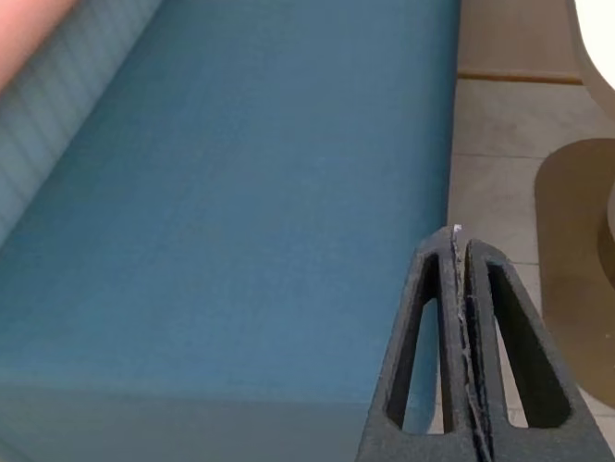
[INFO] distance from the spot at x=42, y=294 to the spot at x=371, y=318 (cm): 33
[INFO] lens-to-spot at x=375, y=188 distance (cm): 65
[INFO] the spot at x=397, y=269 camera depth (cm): 57
